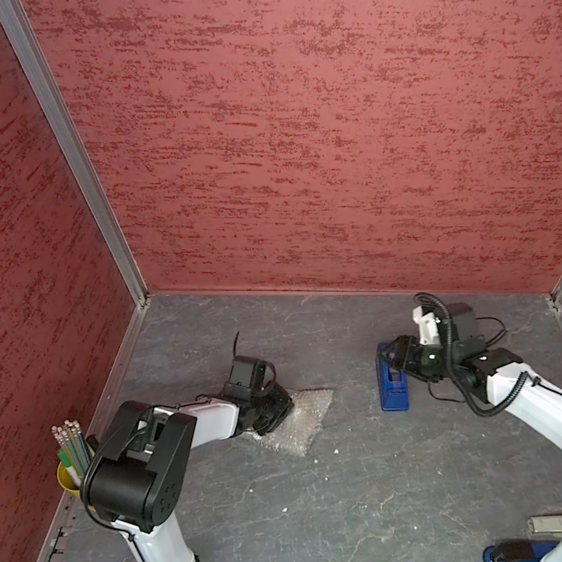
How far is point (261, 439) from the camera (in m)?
0.93
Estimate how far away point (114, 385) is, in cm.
108.9
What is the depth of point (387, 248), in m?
1.14
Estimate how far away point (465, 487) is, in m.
0.89
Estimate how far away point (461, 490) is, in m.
0.89
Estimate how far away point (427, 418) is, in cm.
98.5
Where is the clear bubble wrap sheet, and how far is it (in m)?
(295, 434), 0.913 m
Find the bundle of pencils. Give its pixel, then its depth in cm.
(74, 453), 78.6 cm
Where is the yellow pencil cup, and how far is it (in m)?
(67, 482), 0.816 m
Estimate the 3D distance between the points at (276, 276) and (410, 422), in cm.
54.4
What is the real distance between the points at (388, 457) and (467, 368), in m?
0.35
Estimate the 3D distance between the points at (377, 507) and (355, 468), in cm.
8.9
